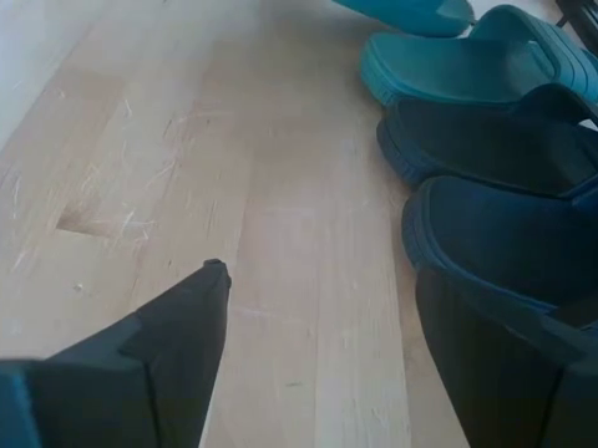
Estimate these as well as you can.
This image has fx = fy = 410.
Prompt: quick q: the spot at column 440, row 107 under 10 centimetres from the cam? Answer yes or no.
Response: No.

Prompt: i need the depth for the spot at column 138, row 275
Response: 20.2 centimetres.

Prompt: farther from camera: the spot at column 557, row 212 or the spot at column 279, row 91?
Response: The spot at column 279, row 91.

Prompt: camera to the spot at column 49, row 122 distance pls
Response: 24.2 centimetres.

Prompt: The spot at column 40, row 240 — depth?
Response: 19.9 centimetres.

Prompt: Give an estimate of the distance between the spot at column 440, row 107 and the spot at column 343, row 100.
Response: 7.5 centimetres.

Prompt: So how far away from us is the spot at column 343, row 100 in this picture?
Response: 32.9 centimetres.

Prompt: how far is the spot at column 557, row 212 from the spot at column 138, row 275 in real life
Response: 26.4 centimetres.

